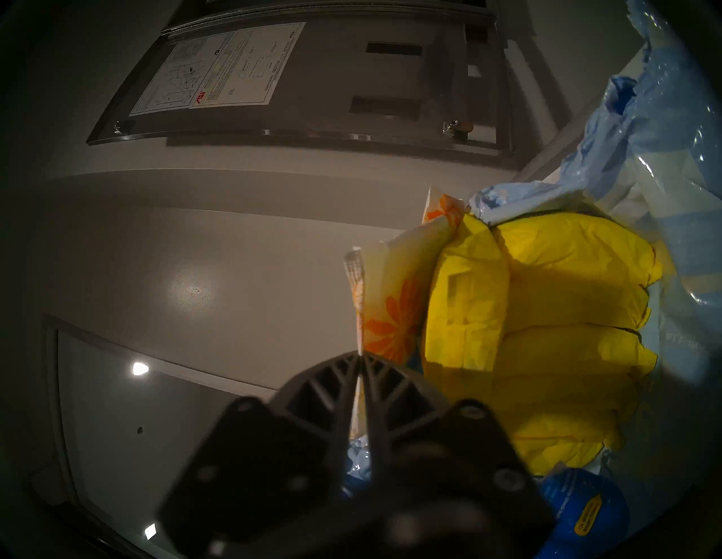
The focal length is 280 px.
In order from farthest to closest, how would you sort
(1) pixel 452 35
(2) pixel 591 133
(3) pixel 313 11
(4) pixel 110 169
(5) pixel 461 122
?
(4) pixel 110 169, (3) pixel 313 11, (1) pixel 452 35, (5) pixel 461 122, (2) pixel 591 133

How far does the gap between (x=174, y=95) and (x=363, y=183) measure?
341 mm

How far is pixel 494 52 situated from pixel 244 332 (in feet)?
2.547

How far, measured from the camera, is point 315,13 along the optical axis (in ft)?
1.308

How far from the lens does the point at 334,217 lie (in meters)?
0.647

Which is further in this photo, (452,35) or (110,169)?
(110,169)

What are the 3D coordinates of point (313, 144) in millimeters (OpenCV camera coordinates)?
(-73, -213, 416)

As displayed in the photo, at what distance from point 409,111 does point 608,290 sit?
0.313 metres

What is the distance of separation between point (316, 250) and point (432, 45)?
1.587 feet

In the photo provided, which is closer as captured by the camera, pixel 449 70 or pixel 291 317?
pixel 449 70

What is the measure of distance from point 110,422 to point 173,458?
631 mm

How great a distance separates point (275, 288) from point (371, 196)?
364 millimetres

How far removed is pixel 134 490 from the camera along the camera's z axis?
1.601 m

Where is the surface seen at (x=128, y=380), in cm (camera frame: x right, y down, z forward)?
(-166.6, 71.8, 169.8)

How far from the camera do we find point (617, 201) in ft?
0.293

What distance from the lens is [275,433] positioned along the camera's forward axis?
6.9 cm

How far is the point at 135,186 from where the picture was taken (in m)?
0.561

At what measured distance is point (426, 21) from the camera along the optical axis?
37.1cm

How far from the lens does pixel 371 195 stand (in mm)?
472

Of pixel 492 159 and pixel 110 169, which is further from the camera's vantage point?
pixel 110 169

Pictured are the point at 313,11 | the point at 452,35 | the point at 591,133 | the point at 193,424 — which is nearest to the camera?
the point at 591,133

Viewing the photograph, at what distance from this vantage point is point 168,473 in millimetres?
1603

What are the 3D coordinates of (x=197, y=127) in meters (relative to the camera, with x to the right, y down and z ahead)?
(-0.228, -0.215, 0.346)
